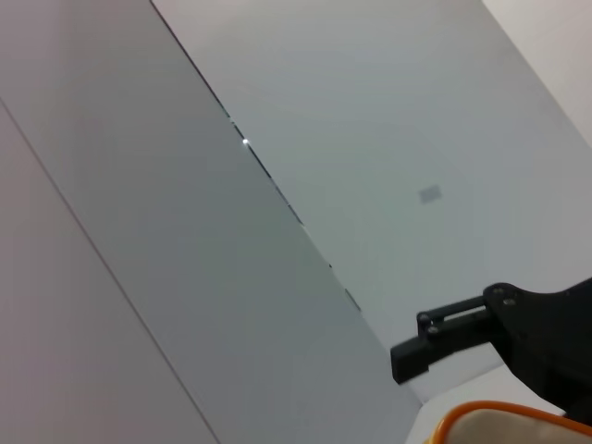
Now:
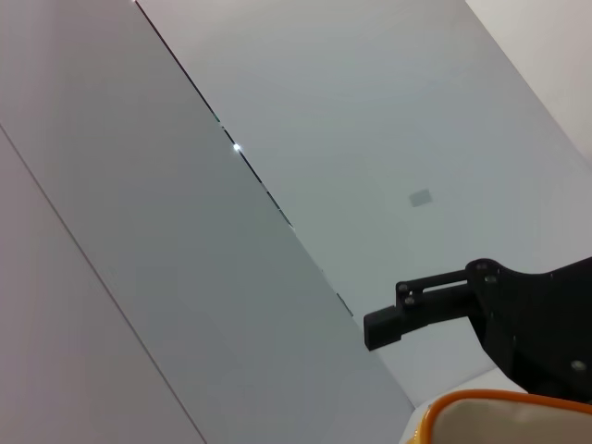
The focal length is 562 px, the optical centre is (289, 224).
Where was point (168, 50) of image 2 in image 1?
[179, 46]
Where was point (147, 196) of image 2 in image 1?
[157, 191]
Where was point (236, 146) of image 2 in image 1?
[245, 141]
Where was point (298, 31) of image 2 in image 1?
[308, 27]
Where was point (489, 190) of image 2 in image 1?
[499, 187]
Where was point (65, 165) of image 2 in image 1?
[77, 159]
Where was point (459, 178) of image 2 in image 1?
[468, 174]
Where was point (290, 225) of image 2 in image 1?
[299, 221]
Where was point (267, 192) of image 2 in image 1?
[276, 188]
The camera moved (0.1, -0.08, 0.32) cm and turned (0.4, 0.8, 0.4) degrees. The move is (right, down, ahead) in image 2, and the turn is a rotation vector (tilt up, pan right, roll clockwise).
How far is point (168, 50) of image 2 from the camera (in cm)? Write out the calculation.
Match in image 1: (179, 46)
Lens distortion: small
Without the rotation = (179, 46) rotated by (-0.4, -0.8, -0.4) degrees = (170, 51)
Shift in x = 170 - 168 = 2 px, too small to triangulate
Depth by eye ~ 90.7 cm
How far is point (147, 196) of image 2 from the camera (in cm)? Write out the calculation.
Match in image 1: (157, 191)
Lens distortion: small
Without the rotation = (157, 191) rotated by (-0.4, -0.8, -0.4) degrees = (149, 196)
Shift in x = 149 - 147 = 2 px, too small to triangulate
Depth by eye ~ 68.4 cm
